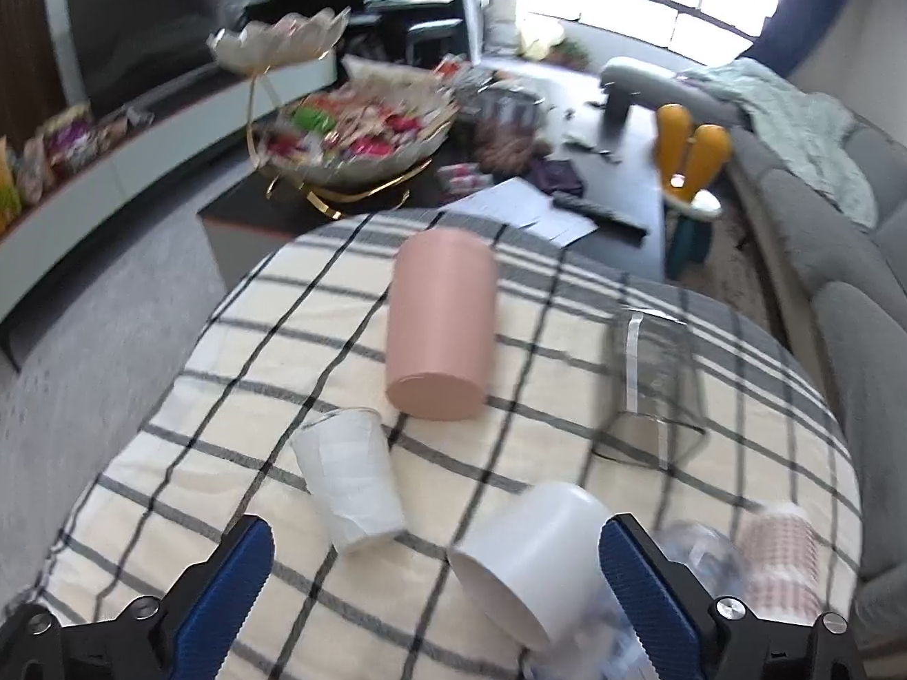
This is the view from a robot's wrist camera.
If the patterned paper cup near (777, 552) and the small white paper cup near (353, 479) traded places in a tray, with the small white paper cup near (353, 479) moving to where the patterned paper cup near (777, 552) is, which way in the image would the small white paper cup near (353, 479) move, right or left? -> right
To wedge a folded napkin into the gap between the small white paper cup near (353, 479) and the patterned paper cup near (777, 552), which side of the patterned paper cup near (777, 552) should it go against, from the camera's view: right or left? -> left
